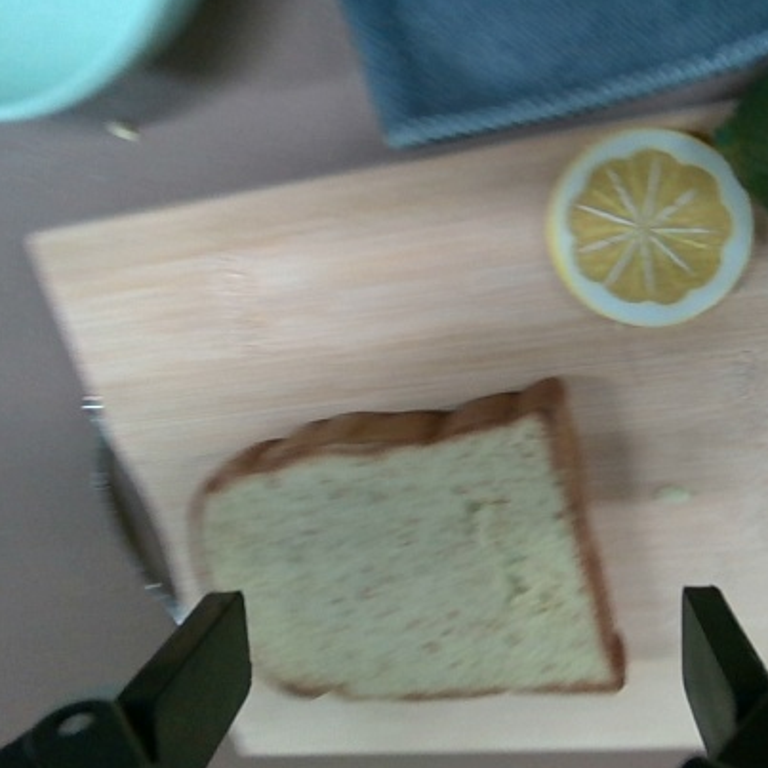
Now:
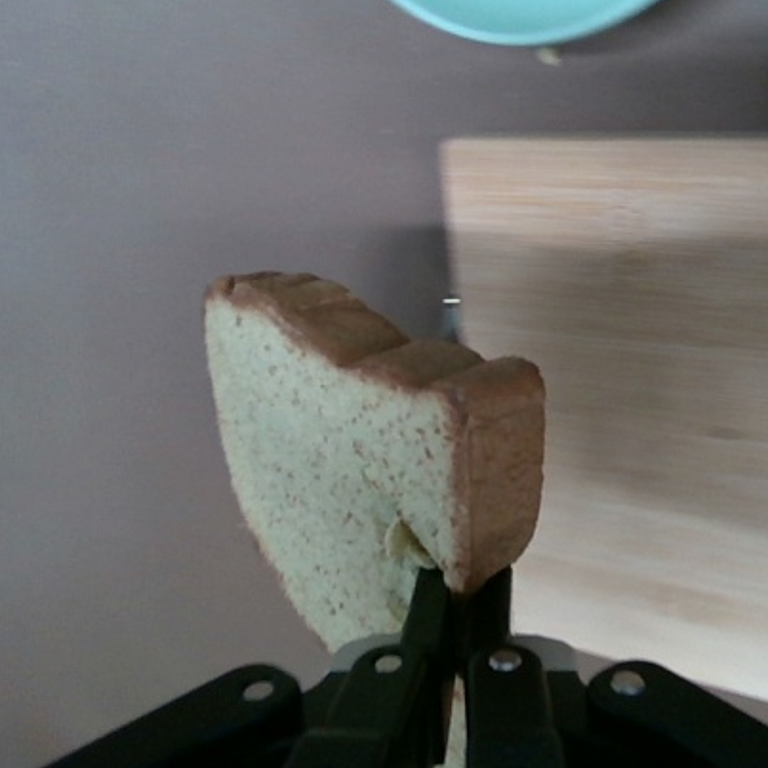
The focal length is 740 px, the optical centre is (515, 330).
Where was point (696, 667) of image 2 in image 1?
[455, 738]
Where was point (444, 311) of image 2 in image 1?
[90, 420]
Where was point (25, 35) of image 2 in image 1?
out of view
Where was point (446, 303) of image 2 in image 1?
[89, 411]
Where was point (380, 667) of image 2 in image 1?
on the gripper
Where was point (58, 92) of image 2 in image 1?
out of view
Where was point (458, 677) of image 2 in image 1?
on the gripper
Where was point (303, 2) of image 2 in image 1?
out of view
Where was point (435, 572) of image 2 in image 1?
on the gripper
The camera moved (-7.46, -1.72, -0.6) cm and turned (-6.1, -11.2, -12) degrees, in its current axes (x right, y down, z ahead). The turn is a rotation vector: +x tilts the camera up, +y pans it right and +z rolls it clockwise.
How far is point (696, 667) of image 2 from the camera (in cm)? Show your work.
Match in image 1: (455, 738)
Lens distortion: small
Corrected for the turn = (455, 738) rotated by (6.1, 11.2, 12) degrees = (527, 633)
Shift in x = 527 - 696 = -169 px
Pixels from centre = 527 - 515 = 12 px
Depth = (focal length × move right - pixels from centre × move ahead) / shift = (740 × (-7.46) - 12 × (-0.6)) / (-169) = (-5520.4 - (-7.2)) / (-169) = -5513.2 / (-169) = 32.6 cm
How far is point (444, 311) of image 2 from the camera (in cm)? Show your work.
Match in image 1: (90, 420)
Lens distortion: small
Corrected for the turn = (90, 420) rotated by (6.1, 11.2, 12) degrees = (264, 269)
Shift in x = 264 - 444 = -180 px
Pixels from centre = 264 - 515 = -251 px
Depth = (focal length × move right - pixels from centre × move ahead) / shift = (740 × (-7.46) - (-251) × (-0.6)) / (-180) = (-5520.4 - 150.6) / (-180) = -5671 / (-180) = 31.5 cm
